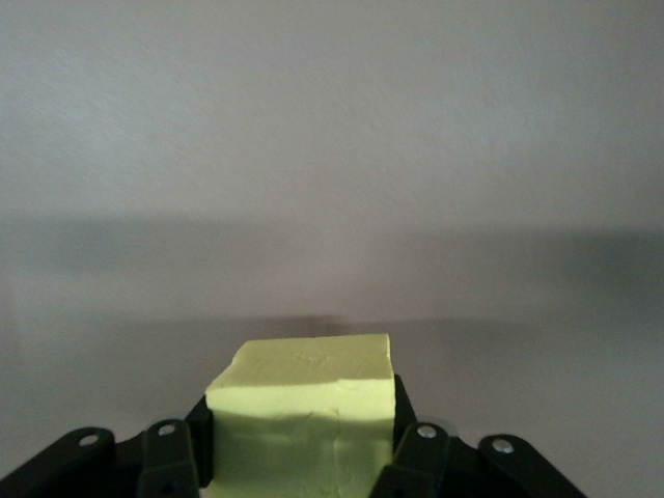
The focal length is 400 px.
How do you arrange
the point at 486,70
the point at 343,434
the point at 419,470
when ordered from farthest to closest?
the point at 486,70, the point at 343,434, the point at 419,470

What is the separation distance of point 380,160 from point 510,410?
16.6 centimetres

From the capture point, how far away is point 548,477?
9.4cm

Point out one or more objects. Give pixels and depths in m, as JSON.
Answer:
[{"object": "pale yellow-green block", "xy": [307, 416], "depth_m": 0.117}]

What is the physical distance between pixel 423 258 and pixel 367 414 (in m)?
0.12

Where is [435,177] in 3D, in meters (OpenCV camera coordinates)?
(0.053, -0.040, 0.215)

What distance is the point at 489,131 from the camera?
211mm

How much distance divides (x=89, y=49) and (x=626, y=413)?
362mm

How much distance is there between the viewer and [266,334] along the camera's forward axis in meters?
0.23

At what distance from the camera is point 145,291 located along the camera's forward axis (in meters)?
0.23

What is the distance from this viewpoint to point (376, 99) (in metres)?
0.21

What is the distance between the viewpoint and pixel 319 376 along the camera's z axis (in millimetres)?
124

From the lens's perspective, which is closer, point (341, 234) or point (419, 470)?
point (419, 470)

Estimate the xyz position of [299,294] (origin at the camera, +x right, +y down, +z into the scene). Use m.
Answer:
(-0.020, 0.023, 0.226)

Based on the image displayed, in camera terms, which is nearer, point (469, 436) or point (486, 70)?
point (486, 70)

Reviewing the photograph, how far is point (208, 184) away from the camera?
0.22 metres

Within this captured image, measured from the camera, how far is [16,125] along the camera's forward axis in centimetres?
21.0
